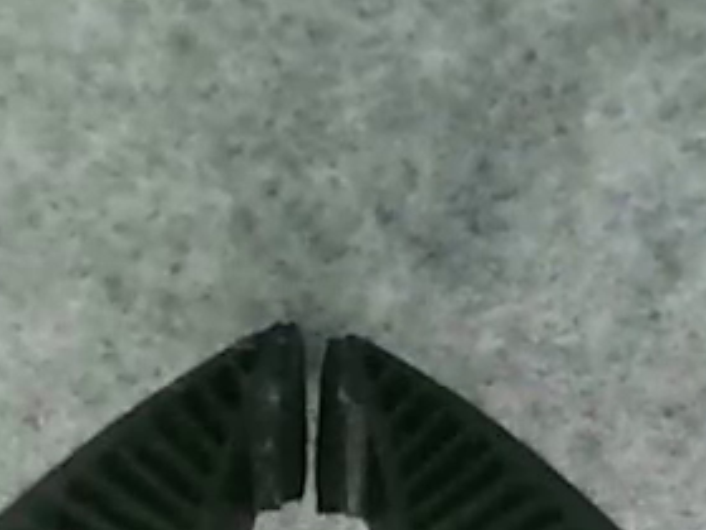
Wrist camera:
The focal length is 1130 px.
Query: How far does the camera sit from point (71, 97) in inches?
Result: 4.4 in
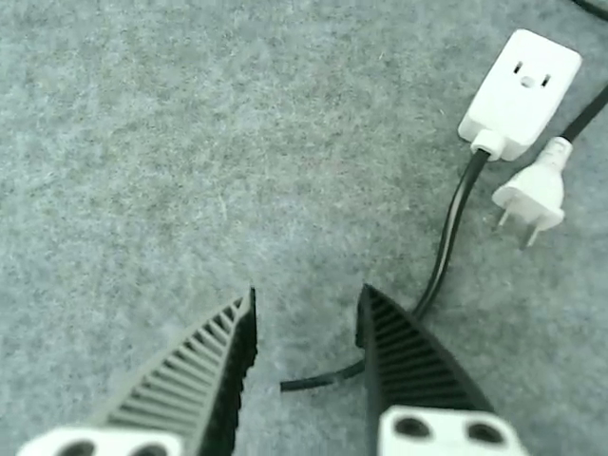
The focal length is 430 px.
Query: How far does the camera sit from point (329, 79) in inches?
Result: 7.8 in
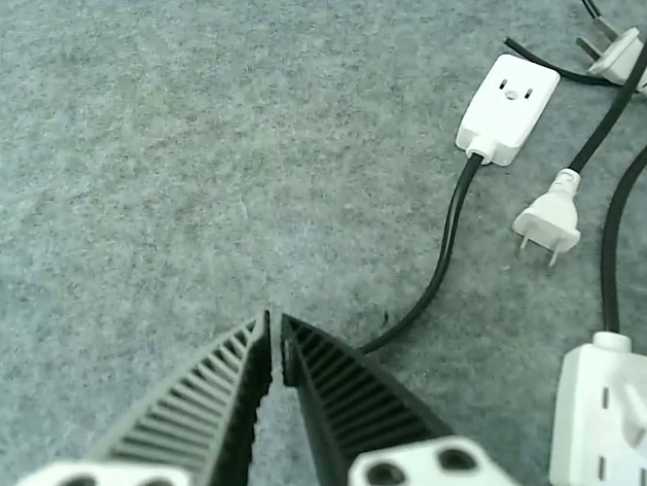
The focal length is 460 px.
Query: How far does the camera sit from point (207, 473) in inches?
Result: 2.9 in
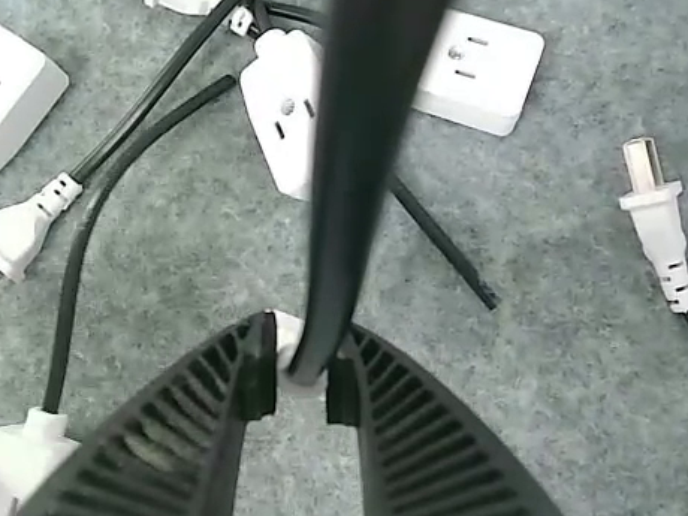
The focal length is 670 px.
Query: How far does the camera sit from point (275, 262) in inches?
Result: 8.8 in
